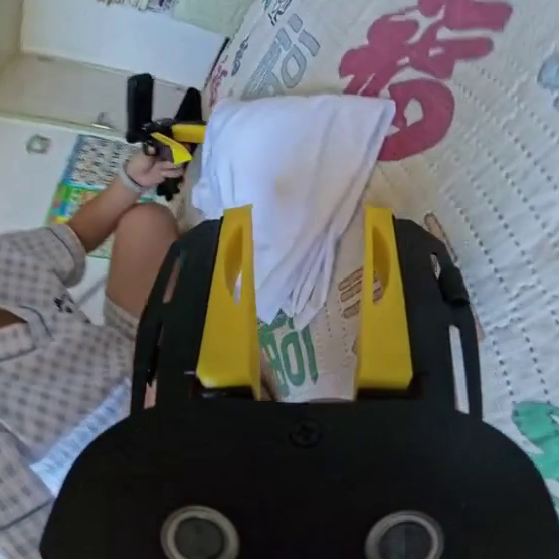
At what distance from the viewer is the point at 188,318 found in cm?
7.9

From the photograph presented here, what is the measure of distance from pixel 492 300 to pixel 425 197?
6.4 cm

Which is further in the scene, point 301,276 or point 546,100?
point 301,276

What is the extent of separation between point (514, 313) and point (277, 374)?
0.630ft

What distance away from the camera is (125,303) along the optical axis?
20.79 inches

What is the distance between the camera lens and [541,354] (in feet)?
0.272

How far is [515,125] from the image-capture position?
0.086 meters

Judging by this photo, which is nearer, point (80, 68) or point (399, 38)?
point (399, 38)

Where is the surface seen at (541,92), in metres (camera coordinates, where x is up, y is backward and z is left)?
(0.076, -0.071, -0.117)

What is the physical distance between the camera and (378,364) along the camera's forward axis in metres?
0.066

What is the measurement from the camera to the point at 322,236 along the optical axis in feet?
0.658

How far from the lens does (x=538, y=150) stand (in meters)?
0.079

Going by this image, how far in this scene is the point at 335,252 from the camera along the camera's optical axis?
7.56 inches

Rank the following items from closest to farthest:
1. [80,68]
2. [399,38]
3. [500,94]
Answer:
1. [500,94]
2. [399,38]
3. [80,68]

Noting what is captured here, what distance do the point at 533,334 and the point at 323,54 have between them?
0.278 m

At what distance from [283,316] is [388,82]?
0.654 ft

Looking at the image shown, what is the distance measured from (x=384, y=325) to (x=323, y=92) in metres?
0.223

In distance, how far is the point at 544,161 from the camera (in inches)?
3.06

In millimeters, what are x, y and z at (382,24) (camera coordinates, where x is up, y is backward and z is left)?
(191, -147, -76)

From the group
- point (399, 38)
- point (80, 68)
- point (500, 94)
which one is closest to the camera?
point (500, 94)

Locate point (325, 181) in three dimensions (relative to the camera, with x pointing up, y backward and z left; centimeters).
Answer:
(6.8, -18.6, -3.1)

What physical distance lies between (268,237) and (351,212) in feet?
0.239

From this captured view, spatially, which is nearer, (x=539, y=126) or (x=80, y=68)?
(x=539, y=126)
